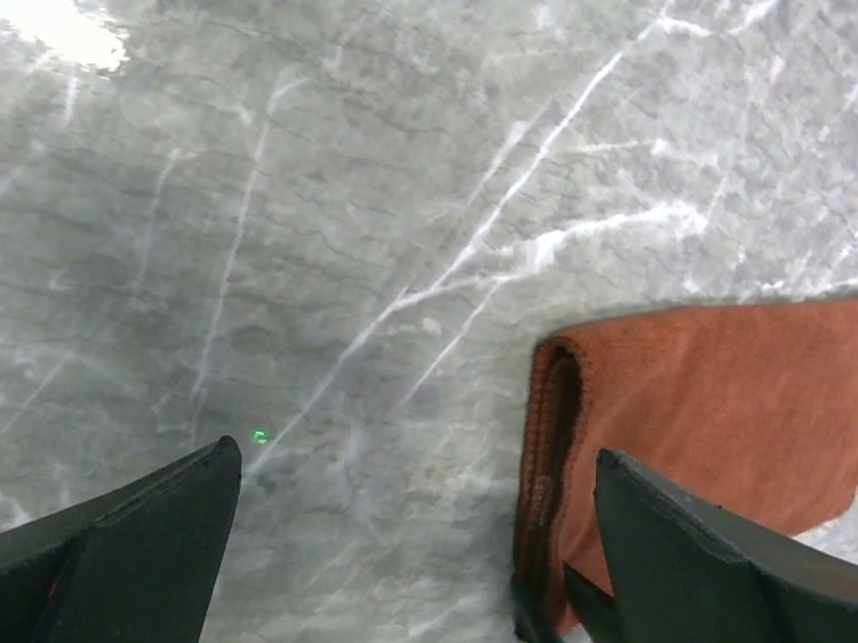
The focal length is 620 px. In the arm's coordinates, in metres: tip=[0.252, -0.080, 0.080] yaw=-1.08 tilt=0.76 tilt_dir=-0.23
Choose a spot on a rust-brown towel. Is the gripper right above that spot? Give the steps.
Rust-brown towel: at (757, 405)
Where the gripper would land: (309, 377)
Error right in the picture ≈ 0.242 m
Error up in the picture ≈ -0.054 m
Picture right, in the arm's axes = (cos(yaw), sin(yaw)) = (cos(-1.08), sin(-1.08)) = (0.471, -0.882)
Picture up, in the arm's axes = (-sin(yaw), cos(yaw)) = (0.882, 0.471)
Move = error right × picture right + error up × picture up = 0.242 × (0.471, -0.882) + (-0.054) × (0.882, 0.471) = (0.066, -0.239) m
Target = tip + move = (0.252, -0.080) + (0.066, -0.239) = (0.318, -0.319) m
Distance to move = √(0.066² + (-0.239)²) = 0.248 m
Lined up (within 0.02 m)? 0.248 ≥ 0.02, so no
